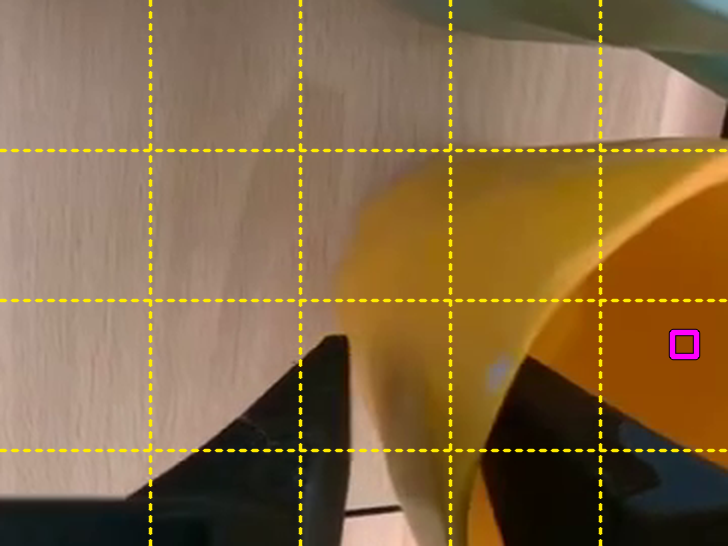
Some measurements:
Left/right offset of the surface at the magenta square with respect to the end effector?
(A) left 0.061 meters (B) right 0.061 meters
(B) right 0.061 meters
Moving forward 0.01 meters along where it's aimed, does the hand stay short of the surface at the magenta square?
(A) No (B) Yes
(B) Yes
